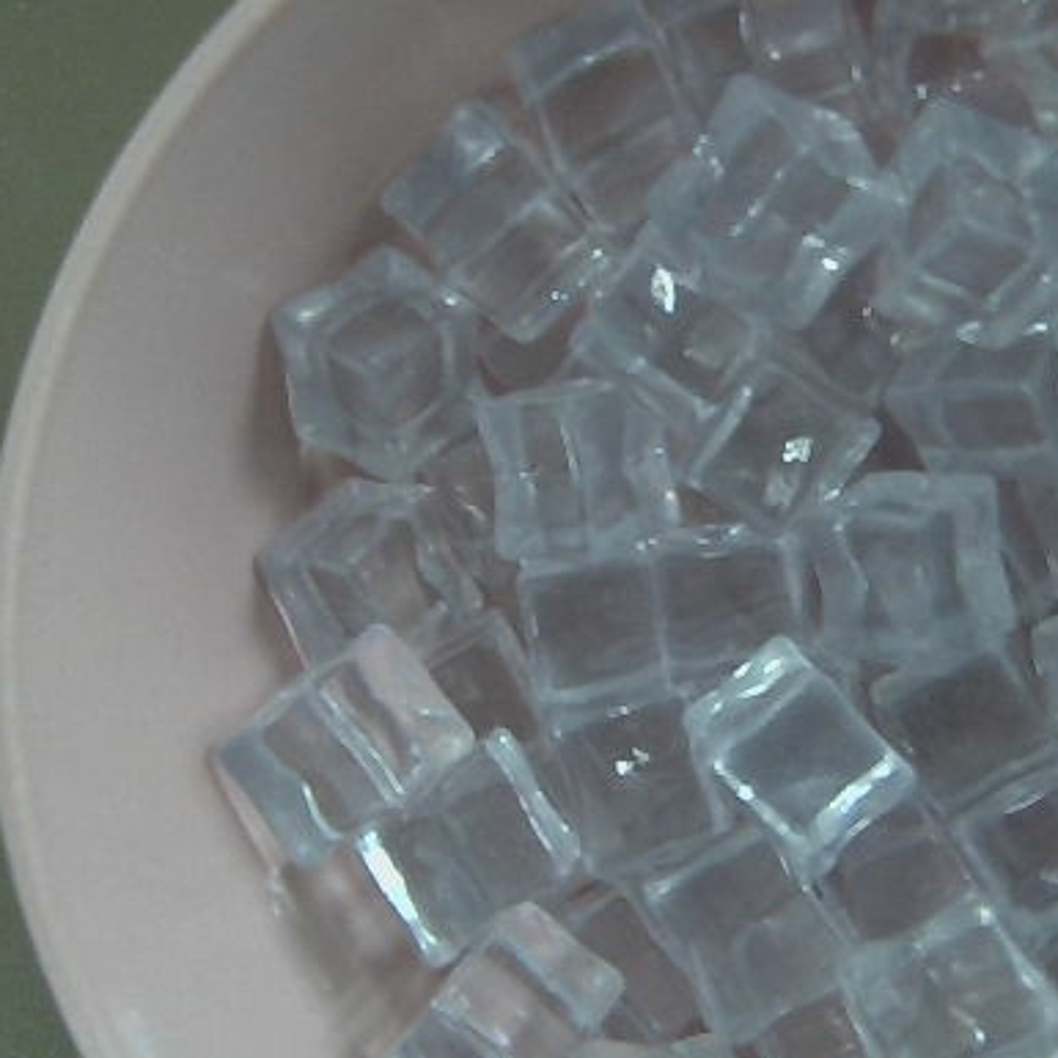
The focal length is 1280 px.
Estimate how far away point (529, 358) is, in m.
0.18
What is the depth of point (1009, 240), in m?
0.17
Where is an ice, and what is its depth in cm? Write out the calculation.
Position in the image: (377, 353)
Endpoints: (293, 422), (471, 314)
Apparent size = √((471 - 293)² + (422 - 314)²) = 208 px
Real size ≈ 3.0 cm
Depth = focal length × real size / apparent size = 1280 × 3.0 / 208 = 18.5 cm
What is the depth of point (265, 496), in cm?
18.6
